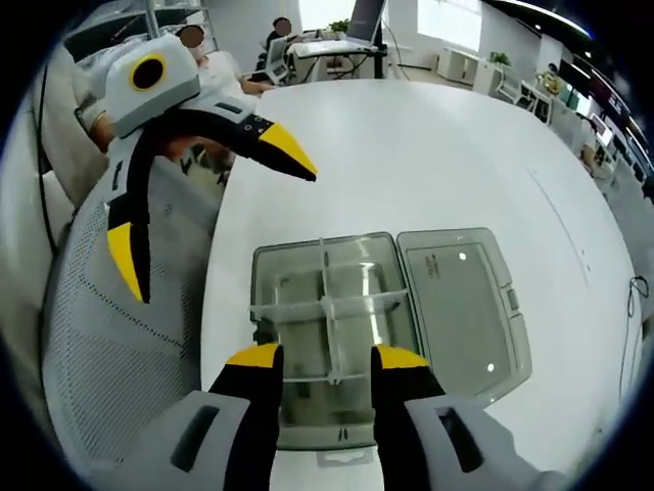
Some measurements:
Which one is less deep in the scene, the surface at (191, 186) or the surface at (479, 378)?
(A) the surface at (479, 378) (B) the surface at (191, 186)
A

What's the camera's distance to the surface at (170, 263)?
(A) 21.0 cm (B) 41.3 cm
A

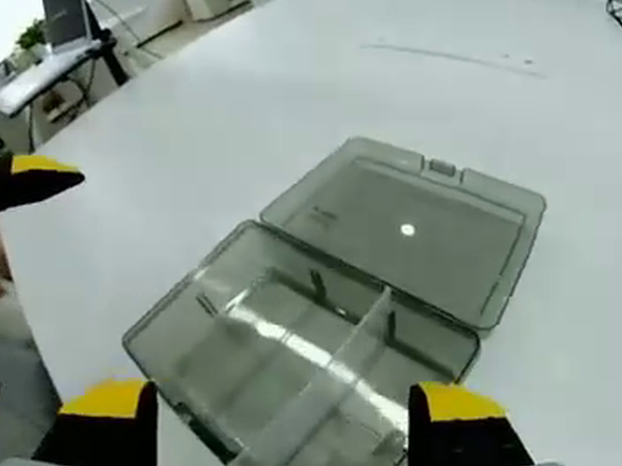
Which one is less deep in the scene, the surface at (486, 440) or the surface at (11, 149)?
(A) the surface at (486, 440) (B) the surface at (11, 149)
A

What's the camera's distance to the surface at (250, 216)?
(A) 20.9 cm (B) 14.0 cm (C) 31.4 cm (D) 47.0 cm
C

